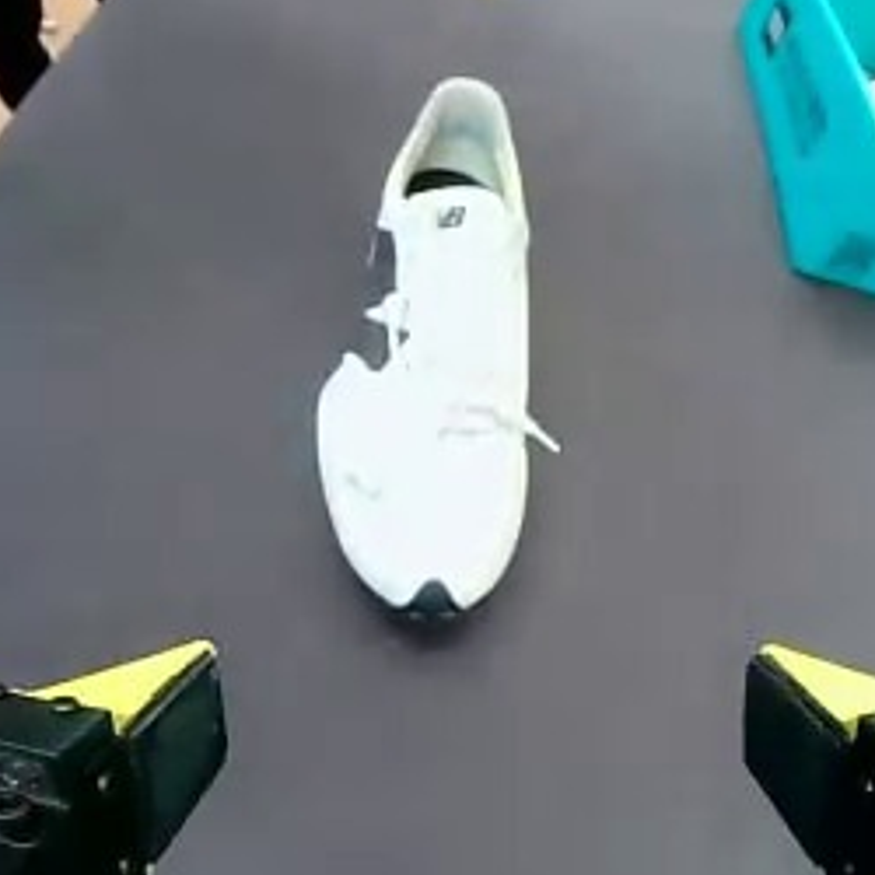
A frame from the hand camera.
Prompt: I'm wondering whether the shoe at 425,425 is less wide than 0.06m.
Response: No.

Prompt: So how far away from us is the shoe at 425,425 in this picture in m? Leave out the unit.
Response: 0.339

